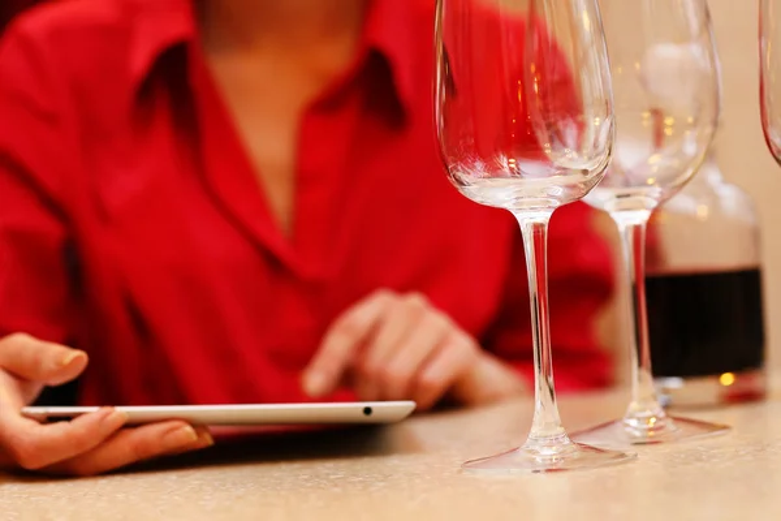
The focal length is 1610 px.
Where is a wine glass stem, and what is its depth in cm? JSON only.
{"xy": [540, 331], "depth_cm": 67.8}
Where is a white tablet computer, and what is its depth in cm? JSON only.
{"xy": [249, 413], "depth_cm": 69.7}
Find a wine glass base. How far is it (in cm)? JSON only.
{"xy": [547, 460], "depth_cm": 66.7}
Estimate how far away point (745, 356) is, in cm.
93.3
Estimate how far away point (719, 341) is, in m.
0.930
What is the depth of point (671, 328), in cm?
93.7
